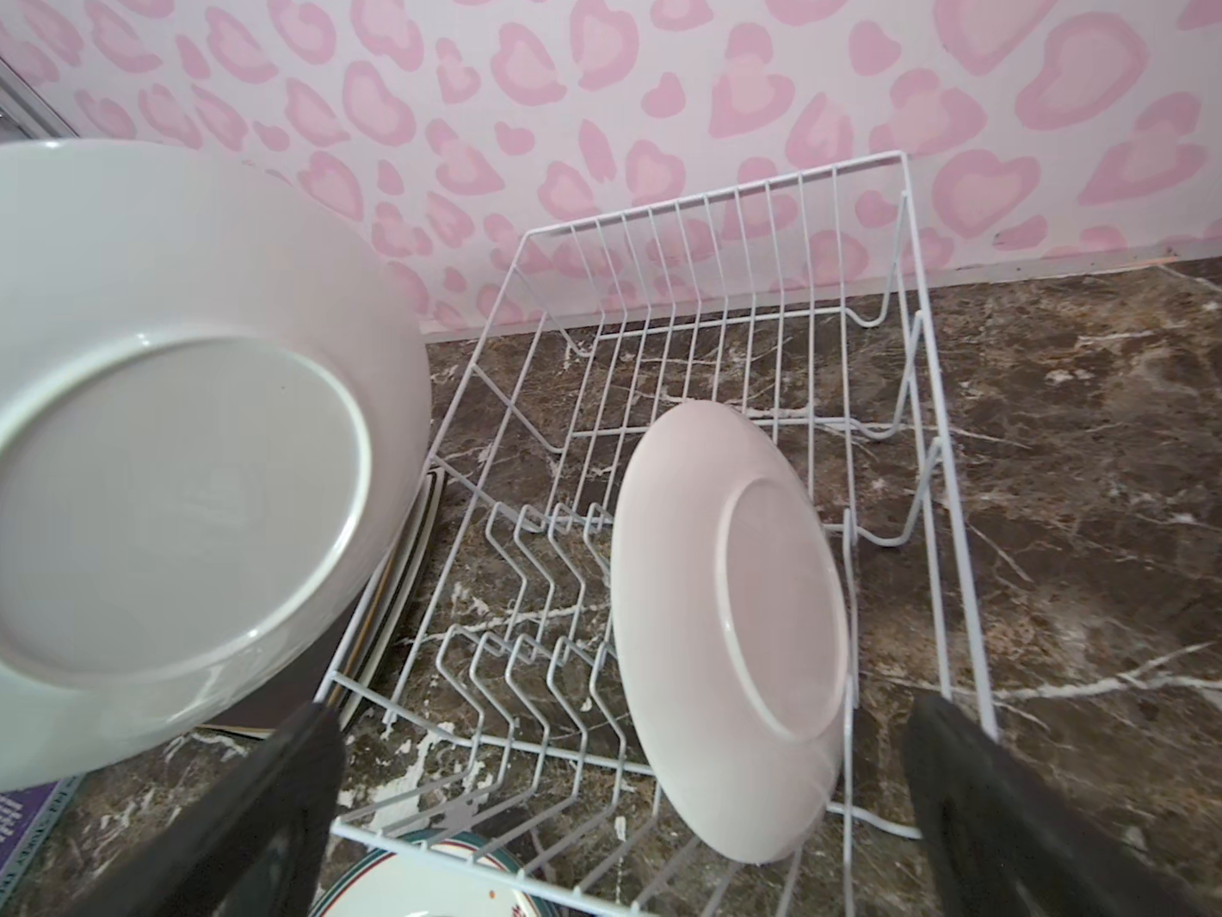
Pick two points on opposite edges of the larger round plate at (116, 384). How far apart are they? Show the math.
Actual size ≈ 17.7 cm
Edges: (113, 142), (113, 759)
Apparent size = 759 - 142 = 617 px
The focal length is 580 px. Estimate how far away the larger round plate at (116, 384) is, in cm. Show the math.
Depth = focal length · actual size / apparent size = 580 · 17.7 / 617 = 16.6 cm
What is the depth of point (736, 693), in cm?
23.6
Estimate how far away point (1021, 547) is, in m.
0.349
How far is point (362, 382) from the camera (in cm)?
20.2
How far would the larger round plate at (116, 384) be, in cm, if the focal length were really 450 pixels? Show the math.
Depth = focal length · actual size / apparent size = 450 · 17.7 / 617 = 12.9 cm
